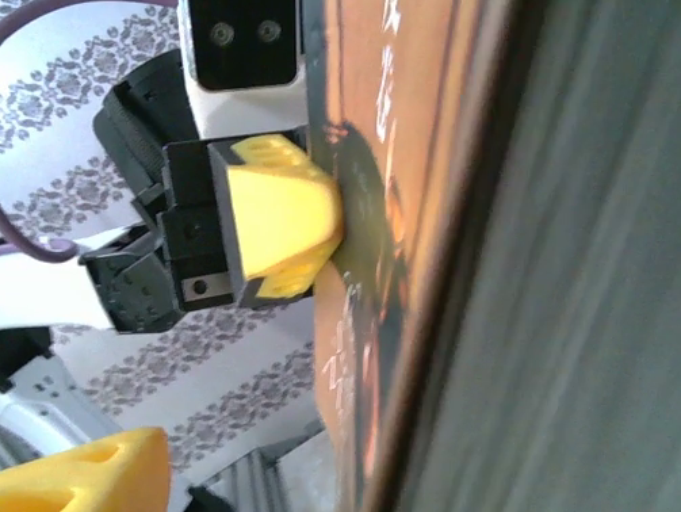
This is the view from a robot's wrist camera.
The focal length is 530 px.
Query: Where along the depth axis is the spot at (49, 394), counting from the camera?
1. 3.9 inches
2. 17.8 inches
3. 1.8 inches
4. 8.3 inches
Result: 2. 17.8 inches
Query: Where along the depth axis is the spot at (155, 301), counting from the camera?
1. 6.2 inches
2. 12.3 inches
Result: 2. 12.3 inches
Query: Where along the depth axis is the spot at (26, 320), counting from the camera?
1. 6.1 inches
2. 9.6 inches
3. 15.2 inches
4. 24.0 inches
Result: 3. 15.2 inches
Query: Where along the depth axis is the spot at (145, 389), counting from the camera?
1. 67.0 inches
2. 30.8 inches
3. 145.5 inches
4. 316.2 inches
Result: 2. 30.8 inches
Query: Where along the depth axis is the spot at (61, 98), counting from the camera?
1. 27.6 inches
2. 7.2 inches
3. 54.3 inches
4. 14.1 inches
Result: 1. 27.6 inches
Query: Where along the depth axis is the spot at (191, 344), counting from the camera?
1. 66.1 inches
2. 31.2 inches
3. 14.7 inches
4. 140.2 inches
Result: 2. 31.2 inches
